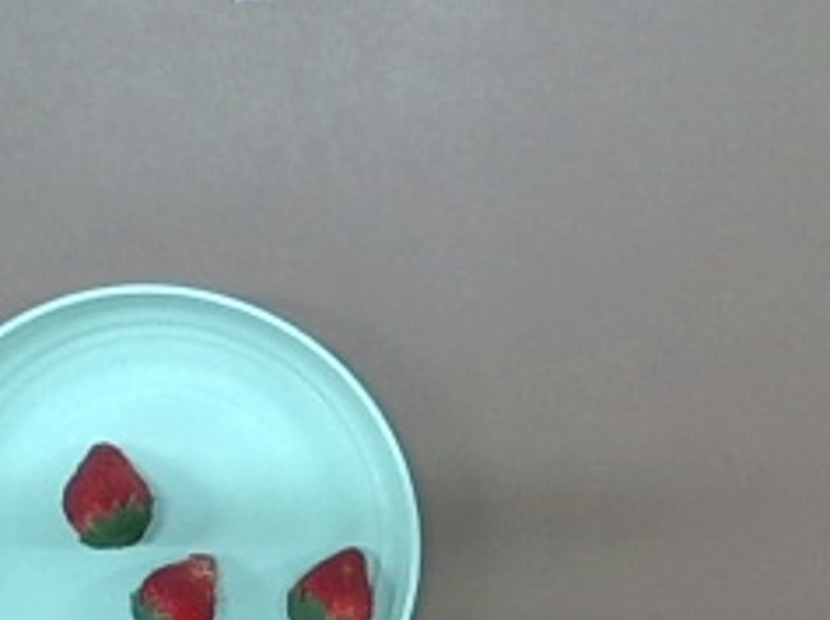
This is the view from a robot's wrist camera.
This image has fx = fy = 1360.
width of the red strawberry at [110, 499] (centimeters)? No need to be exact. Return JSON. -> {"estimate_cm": 3}
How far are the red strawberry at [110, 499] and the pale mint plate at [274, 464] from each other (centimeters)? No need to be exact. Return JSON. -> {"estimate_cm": 7}
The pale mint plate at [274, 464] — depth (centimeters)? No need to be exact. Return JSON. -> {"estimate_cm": 52}
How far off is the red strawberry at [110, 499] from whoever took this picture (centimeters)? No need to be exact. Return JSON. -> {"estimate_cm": 49}
